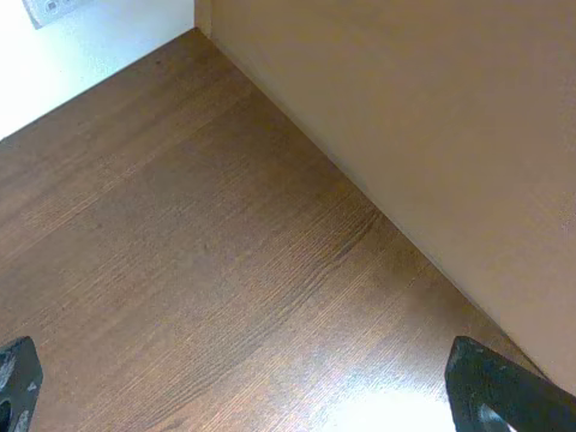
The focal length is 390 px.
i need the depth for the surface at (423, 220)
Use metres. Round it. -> The depth is 0.52 metres.
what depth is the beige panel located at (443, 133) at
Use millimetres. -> The beige panel located at (443, 133) sits about 421 millimetres away.
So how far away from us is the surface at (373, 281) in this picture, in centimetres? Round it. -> The depth is 53 centimetres.
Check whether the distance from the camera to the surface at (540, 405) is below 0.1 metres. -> yes
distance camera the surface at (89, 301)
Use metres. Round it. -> Close to 0.44 metres.
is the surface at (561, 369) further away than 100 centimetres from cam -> no
